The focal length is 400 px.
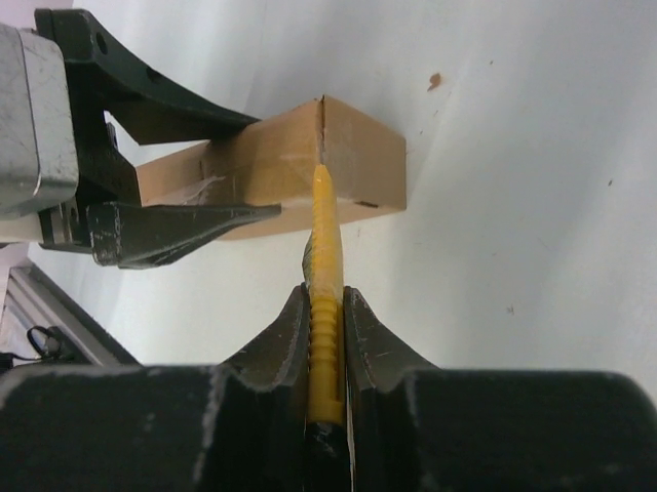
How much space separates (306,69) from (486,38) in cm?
14.2

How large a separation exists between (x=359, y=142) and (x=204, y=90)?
0.817 feet

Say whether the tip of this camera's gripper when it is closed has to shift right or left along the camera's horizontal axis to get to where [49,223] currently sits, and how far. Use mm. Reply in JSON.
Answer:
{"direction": "left", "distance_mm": 102}

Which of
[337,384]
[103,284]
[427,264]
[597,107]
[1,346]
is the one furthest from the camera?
[1,346]

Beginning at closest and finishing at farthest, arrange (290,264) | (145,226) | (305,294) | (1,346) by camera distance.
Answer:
(305,294) → (145,226) → (290,264) → (1,346)

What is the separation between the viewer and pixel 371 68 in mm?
290

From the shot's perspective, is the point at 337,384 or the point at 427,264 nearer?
the point at 337,384

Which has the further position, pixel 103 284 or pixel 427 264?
pixel 103 284

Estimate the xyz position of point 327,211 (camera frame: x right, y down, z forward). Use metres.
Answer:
(-0.002, -0.013, 0.139)

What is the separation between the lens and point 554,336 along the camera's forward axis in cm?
21.6

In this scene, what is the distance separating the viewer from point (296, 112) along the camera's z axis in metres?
0.21

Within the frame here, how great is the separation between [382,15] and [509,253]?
19.1cm

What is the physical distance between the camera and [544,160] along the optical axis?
0.728 ft

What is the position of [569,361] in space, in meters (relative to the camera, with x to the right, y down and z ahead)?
(0.125, 0.060, 0.211)

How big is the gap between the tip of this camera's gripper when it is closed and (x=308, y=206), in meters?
0.08

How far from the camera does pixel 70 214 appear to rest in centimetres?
14.8

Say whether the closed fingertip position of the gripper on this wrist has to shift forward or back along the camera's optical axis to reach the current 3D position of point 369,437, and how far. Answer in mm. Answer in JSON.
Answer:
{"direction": "back", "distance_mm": 95}

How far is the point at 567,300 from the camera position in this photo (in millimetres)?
213

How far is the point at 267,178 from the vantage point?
0.21 m

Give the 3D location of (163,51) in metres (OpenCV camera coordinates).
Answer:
(-0.191, -0.222, 0.448)

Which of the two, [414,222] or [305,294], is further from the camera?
[414,222]

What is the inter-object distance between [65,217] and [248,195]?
0.09 m

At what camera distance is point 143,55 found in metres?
0.47

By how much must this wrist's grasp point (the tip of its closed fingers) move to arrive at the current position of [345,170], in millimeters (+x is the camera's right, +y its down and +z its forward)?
(8, -58, 65)

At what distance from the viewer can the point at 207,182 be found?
0.787 ft

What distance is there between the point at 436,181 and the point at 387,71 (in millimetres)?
90

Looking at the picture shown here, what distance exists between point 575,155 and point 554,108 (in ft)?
0.10
